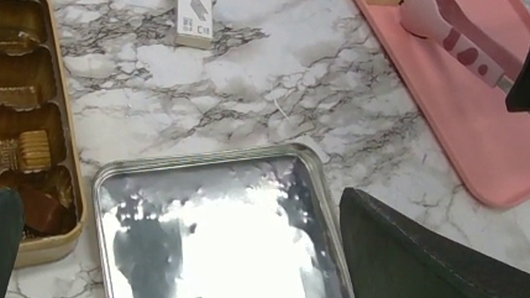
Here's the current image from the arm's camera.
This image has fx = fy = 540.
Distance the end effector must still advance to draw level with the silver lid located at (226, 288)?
0.077m
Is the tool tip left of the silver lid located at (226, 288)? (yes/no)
Yes
